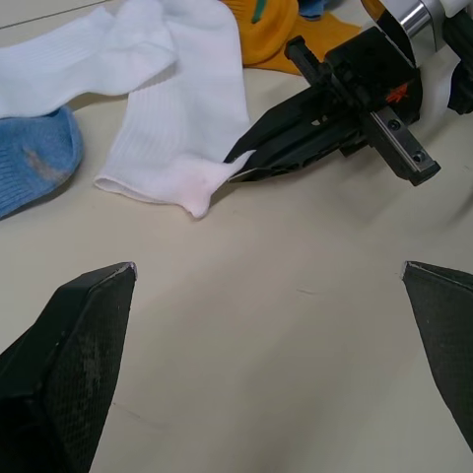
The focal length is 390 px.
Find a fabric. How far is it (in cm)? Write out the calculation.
Pixel: (185, 118)
Edge pixels: (140, 88), (248, 122)
Size in pixels = sqrt((248 - 140)**2 + (122 - 88)**2) = 113 px
Real size ~ 7.6 cm
Distance from the camera = focal length * real size / size in pixels = 390 * 7.6 / 113 = 26.2 cm
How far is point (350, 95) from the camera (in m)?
0.191
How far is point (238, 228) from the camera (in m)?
0.208
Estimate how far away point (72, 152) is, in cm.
21.5
